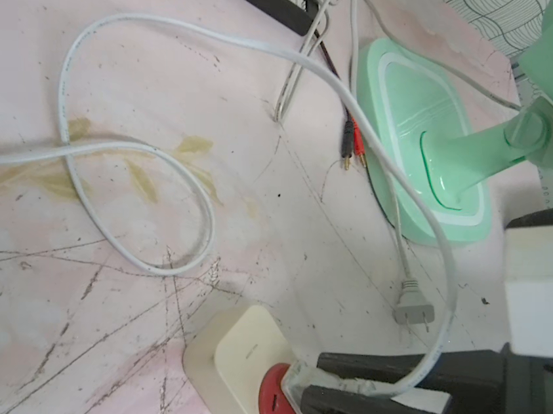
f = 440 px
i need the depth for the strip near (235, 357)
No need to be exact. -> 21 cm
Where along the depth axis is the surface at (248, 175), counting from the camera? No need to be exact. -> 30 cm
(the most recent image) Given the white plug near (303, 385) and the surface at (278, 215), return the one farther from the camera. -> The surface at (278, 215)
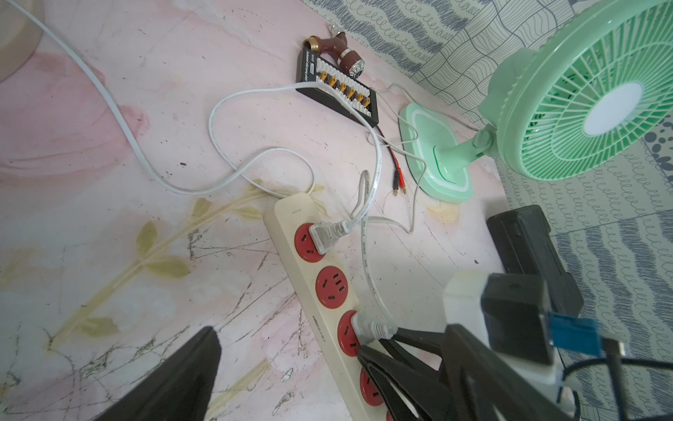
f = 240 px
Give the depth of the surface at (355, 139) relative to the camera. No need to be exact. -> 37 cm
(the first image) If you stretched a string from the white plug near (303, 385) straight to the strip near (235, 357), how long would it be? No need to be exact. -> 4 cm
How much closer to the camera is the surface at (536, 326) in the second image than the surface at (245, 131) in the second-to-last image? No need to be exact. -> 20 cm
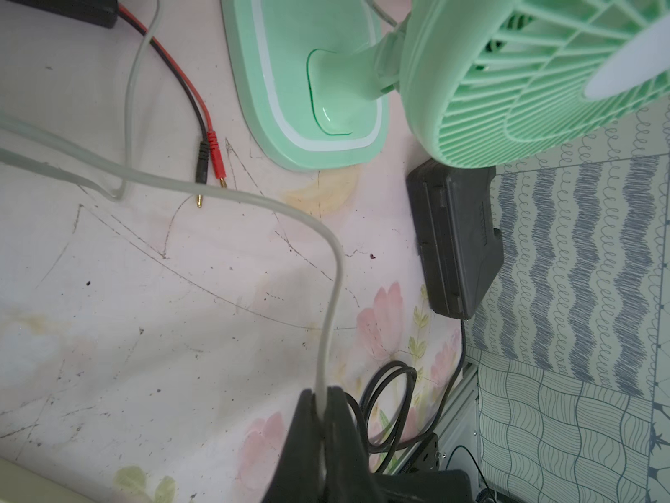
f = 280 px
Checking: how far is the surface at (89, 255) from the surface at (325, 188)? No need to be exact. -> 21 cm
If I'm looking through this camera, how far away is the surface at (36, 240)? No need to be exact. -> 15 cm
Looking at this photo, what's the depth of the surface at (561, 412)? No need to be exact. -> 57 cm
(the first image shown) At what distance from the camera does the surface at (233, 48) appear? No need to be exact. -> 33 cm
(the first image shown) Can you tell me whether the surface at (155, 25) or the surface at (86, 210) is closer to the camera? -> The surface at (86, 210)
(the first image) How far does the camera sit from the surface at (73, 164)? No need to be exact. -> 21 cm
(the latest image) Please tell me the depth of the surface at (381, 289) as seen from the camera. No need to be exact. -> 39 cm
